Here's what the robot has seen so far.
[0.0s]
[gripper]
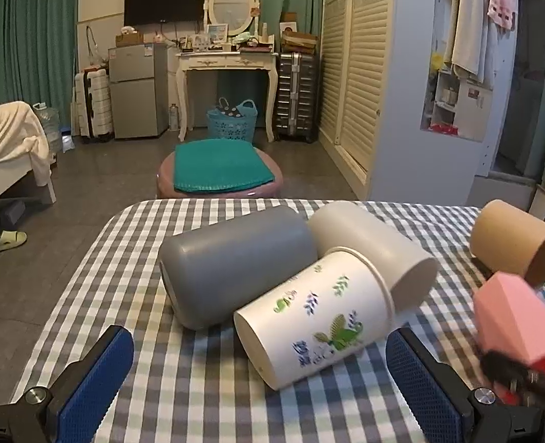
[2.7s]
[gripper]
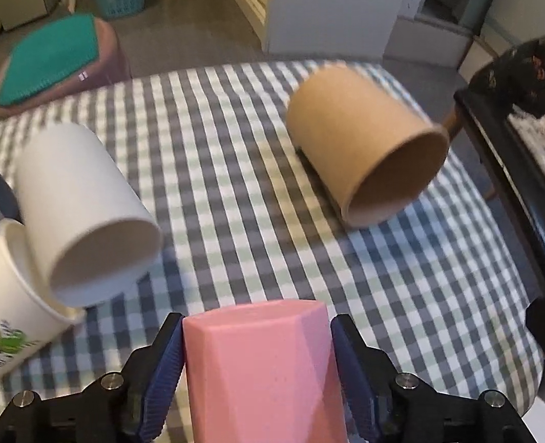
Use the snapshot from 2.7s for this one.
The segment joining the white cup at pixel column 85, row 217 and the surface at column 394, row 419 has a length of 0.14 m.
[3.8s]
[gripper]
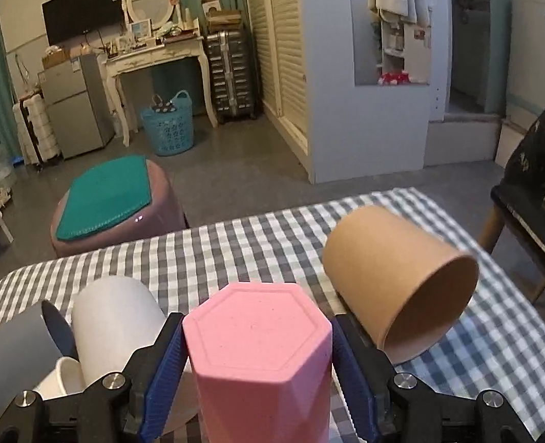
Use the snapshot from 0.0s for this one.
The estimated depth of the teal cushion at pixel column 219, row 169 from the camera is 0.60 m.
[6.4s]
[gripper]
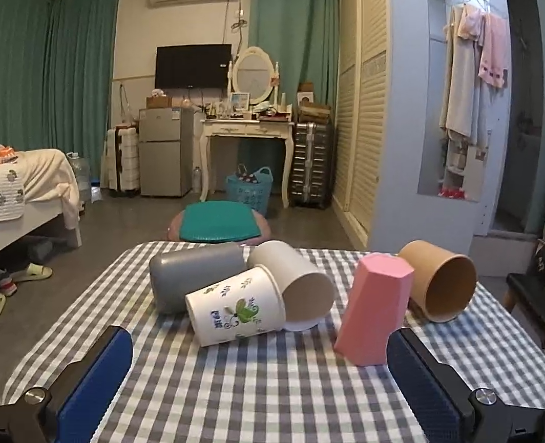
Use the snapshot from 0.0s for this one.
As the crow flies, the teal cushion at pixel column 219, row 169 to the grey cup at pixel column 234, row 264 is 0.43 m.
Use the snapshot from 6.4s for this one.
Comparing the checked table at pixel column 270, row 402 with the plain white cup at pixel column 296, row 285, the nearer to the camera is the checked table.
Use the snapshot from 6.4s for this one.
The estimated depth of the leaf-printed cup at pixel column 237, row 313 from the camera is 0.28 m.
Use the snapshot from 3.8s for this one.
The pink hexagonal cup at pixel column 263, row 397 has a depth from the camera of 0.08 m.
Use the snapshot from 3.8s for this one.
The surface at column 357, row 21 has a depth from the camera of 1.07 m.
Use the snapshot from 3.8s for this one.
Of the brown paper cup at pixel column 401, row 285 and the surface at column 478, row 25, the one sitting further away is the surface at column 478, row 25.
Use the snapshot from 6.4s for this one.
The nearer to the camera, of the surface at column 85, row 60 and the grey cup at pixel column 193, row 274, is the grey cup at pixel column 193, row 274.
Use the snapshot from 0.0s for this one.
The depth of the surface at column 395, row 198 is 1.48 m.
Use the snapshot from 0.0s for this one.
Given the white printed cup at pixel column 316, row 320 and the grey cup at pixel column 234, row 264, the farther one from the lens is the grey cup.
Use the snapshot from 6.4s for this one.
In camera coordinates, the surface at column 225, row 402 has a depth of 0.22 m.
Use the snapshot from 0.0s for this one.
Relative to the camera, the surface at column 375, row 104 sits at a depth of 1.39 m.
